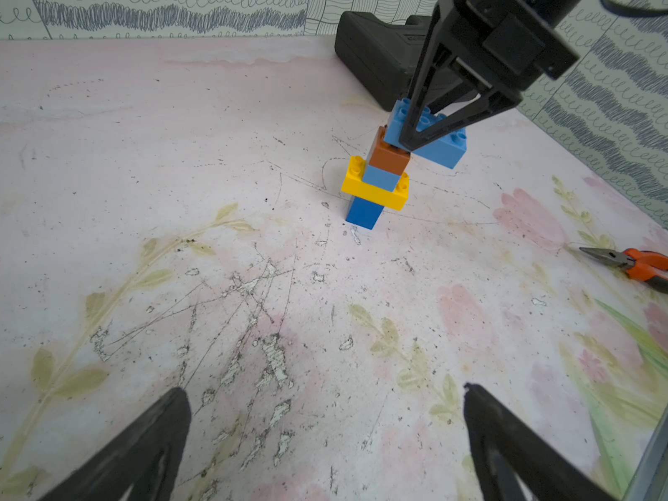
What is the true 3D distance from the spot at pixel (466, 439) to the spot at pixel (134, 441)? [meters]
0.240 m
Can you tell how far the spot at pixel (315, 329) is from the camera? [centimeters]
24.3 cm
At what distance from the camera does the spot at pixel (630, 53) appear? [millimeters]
493 mm
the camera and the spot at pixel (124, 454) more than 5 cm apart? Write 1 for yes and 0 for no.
1
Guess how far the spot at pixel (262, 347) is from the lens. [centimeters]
22.4 cm
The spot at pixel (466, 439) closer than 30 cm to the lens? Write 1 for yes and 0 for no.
1
